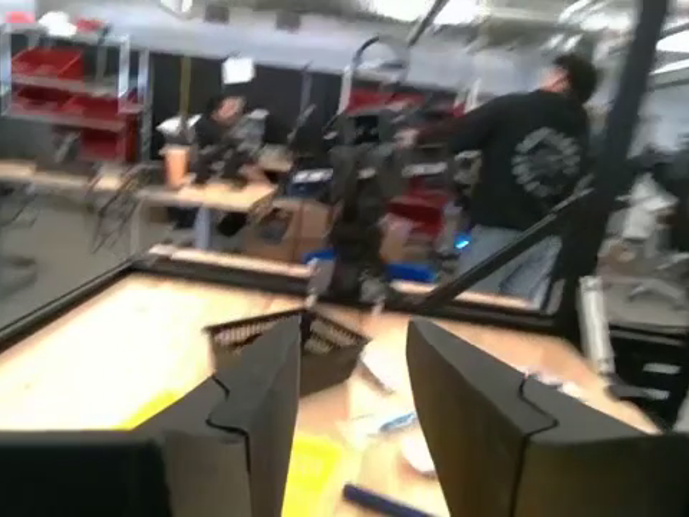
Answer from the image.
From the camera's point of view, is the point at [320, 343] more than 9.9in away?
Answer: Yes.
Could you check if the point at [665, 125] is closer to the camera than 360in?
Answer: Yes.
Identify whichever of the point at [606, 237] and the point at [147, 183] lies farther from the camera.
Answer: The point at [147, 183], I'd say.
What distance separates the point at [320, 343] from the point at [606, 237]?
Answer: Roughly 19.0in in a straight line.
